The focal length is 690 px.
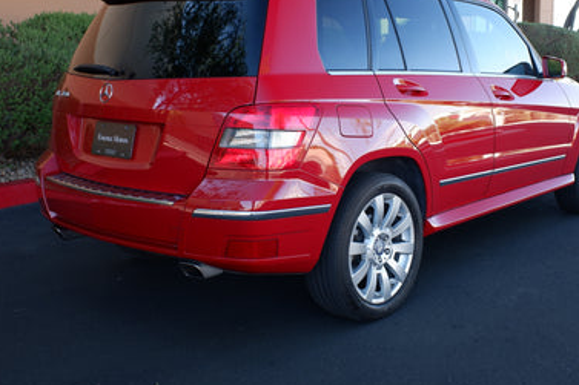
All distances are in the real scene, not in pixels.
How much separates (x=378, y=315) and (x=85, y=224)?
1.56 metres

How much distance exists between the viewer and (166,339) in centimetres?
353

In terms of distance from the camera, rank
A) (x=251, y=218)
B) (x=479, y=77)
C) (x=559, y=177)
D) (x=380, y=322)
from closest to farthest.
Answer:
1. (x=251, y=218)
2. (x=380, y=322)
3. (x=479, y=77)
4. (x=559, y=177)

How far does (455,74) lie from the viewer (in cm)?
412

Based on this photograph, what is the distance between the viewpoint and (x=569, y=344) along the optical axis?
3.28 meters

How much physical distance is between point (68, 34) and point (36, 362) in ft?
17.2

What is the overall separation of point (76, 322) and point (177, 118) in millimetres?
1320

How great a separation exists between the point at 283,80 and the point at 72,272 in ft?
7.18

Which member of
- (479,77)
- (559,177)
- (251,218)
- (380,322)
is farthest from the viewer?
(559,177)

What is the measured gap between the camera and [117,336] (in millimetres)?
3586

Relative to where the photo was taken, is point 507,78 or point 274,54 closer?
point 274,54

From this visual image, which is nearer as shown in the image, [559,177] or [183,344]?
[183,344]

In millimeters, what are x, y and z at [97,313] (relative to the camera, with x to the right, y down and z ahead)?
(-1037, 655, 3890)

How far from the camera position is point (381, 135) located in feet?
11.4

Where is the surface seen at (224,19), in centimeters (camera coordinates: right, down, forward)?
(-31, -83, 332)

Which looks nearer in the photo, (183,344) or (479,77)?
(183,344)

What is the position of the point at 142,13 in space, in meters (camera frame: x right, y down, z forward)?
(-0.75, -0.92, 3.56)

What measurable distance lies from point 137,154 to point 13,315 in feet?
4.21

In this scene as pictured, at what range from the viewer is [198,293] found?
412cm

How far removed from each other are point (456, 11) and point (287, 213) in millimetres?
2063

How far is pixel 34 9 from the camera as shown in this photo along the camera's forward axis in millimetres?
9951

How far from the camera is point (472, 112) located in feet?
13.6

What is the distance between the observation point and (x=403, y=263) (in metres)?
3.80
